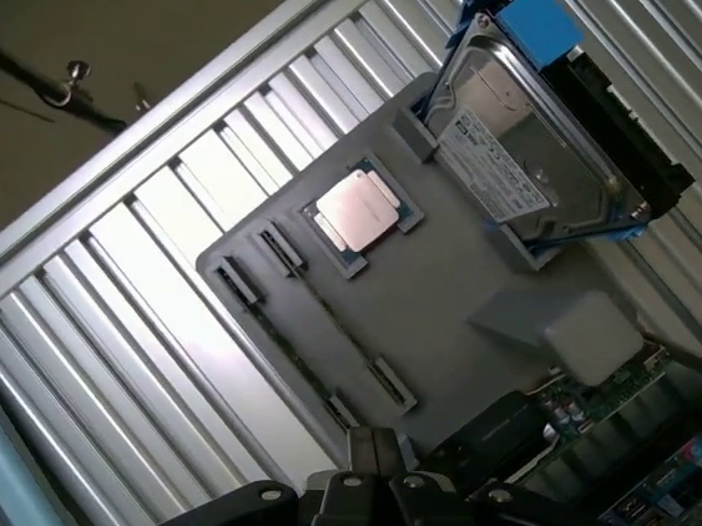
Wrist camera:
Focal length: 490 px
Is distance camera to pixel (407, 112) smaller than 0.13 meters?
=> no
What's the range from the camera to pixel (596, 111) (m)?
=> 0.179 meters or so.
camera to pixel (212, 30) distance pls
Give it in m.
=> That's 1.210 meters.
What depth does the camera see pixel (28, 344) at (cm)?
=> Pixel (28, 344) sits about 32.9 centimeters away.
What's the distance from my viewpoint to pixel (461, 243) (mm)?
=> It's 325 millimeters away.
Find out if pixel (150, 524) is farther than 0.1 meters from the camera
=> yes
